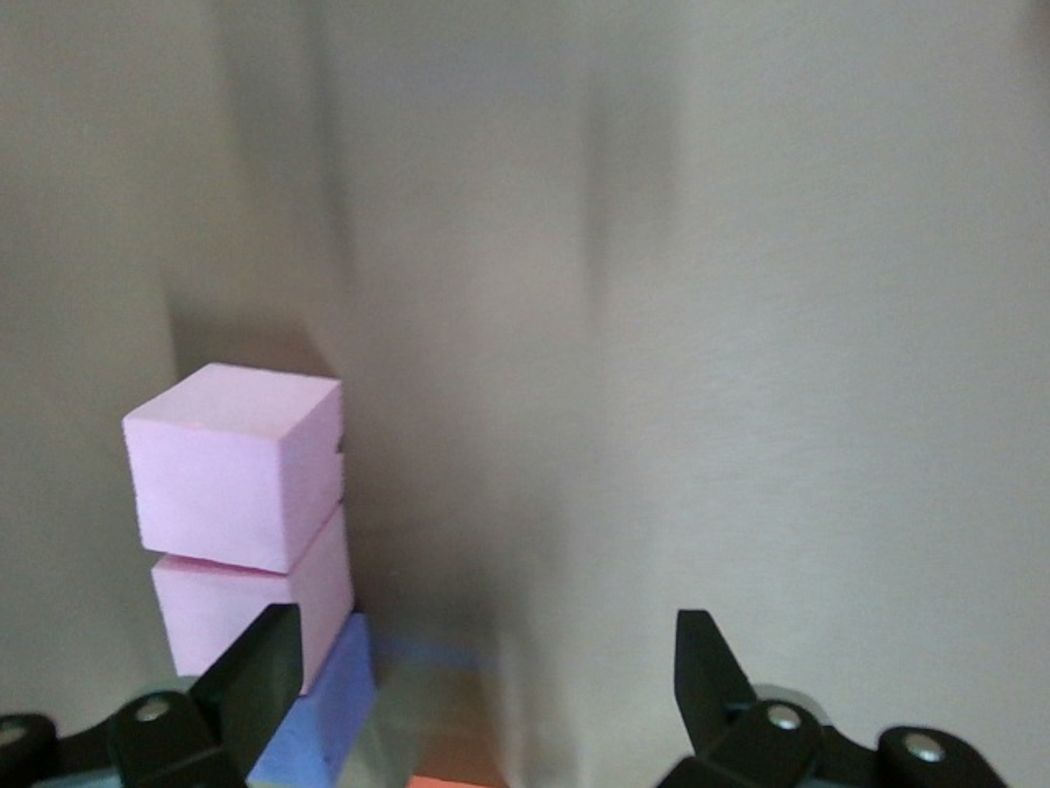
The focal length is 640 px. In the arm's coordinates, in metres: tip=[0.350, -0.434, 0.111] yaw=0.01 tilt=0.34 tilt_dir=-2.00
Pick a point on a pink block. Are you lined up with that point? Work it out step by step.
Pink block: at (235, 458)
Spot straight below the gripper: (545, 440)
Offset right in the picture: about -0.107 m
Offset up in the picture: about 0.014 m, ignoring height (the point only appears below the landing spot because of the viewpoint)
Picture right, in the arm's axes = (cos(yaw), sin(yaw)) = (cos(0.01), sin(0.01)) = (1.000, 0.010)
Picture up, in the arm's axes = (-sin(yaw), cos(yaw)) = (-0.010, 1.000)
Move = offset right * picture right + offset up * picture up = -0.107 * (1.000, 0.010) + 0.014 * (-0.010, 1.000) = (-0.107, 0.013) m
Goal = tip + move = (0.350, -0.434) + (-0.107, 0.013) = (0.243, -0.421) m
Distance to move = sqrt((-0.107)^2 + 0.013^2) = 0.108 m
Lined up (within 0.02 m)? 0.108 >= 0.02, so no
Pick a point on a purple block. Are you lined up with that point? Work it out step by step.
Purple block: at (304, 755)
Spot straight below the gripper: (545, 440)
Offset right in the picture: about -0.106 m
Offset up in the picture: about -0.140 m
Picture right, in the arm's axes = (cos(yaw), sin(yaw)) = (cos(0.01), sin(0.01)) = (1.000, 0.010)
Picture up, in the arm's axes = (-sin(yaw), cos(yaw)) = (-0.010, 1.000)
Move = offset right * picture right + offset up * picture up = -0.106 * (1.000, 0.010) + (-0.140) * (-0.010, 1.000) = (-0.105, -0.141) m
Goal = tip + move = (0.350, -0.434) + (-0.105, -0.141) = (0.245, -0.575) m
Distance to move = sqrt((-0.105)^2 + (-0.141)^2) = 0.176 m
Lined up (within 0.02 m)? 0.176 >= 0.02, so no
